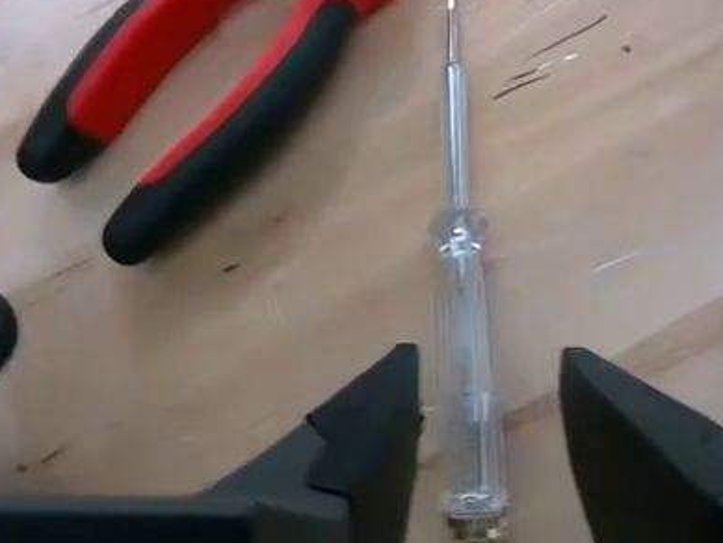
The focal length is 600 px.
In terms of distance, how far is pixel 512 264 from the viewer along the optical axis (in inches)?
5.42

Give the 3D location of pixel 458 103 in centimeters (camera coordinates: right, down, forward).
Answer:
(2.4, -4.2, 14.8)

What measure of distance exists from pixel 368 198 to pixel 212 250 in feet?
0.136

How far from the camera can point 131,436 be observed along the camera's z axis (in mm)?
150

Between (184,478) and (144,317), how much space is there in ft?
0.134

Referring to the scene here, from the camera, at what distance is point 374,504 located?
0.069 meters

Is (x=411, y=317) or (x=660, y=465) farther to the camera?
(x=411, y=317)

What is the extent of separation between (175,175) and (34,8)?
87mm

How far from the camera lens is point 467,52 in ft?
0.498

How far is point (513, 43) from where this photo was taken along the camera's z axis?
0.491 feet

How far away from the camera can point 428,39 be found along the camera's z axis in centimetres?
15.5

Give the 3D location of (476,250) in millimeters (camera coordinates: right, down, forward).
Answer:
(27, -5, 139)

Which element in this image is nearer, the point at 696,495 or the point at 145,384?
the point at 696,495

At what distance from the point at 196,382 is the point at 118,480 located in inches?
1.13

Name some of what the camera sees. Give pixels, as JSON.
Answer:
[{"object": "clear screwdriver", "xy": [460, 330]}]

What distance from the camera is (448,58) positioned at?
0.151 metres

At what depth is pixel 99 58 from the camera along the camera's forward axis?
15.5cm
